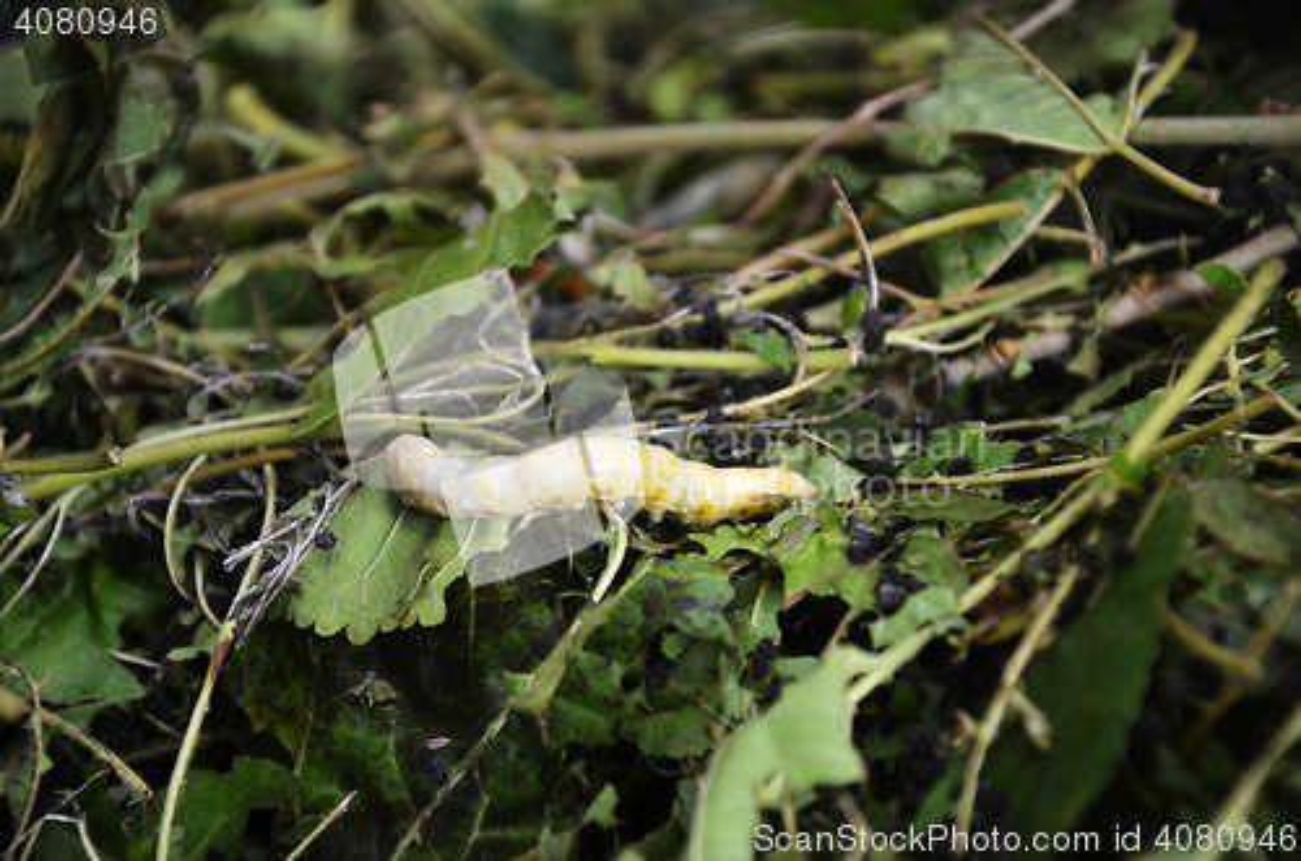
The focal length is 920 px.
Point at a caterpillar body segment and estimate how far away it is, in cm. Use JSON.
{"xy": [584, 482], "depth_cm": 13.0}
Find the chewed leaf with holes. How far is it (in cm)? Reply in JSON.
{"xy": [1008, 102], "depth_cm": 17.7}
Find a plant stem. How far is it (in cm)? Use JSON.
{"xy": [883, 251], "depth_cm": 17.2}
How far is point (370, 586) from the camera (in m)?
0.14
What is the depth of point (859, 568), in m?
0.13
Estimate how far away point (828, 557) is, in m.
0.13
